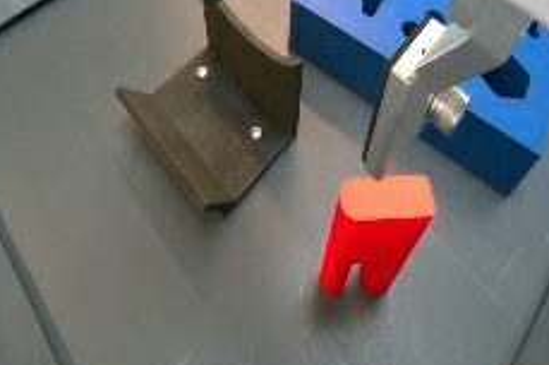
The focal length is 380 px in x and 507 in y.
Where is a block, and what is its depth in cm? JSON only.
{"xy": [377, 226], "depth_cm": 20.6}
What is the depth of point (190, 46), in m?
0.392
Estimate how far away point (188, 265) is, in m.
0.291
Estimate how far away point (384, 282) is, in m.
0.265
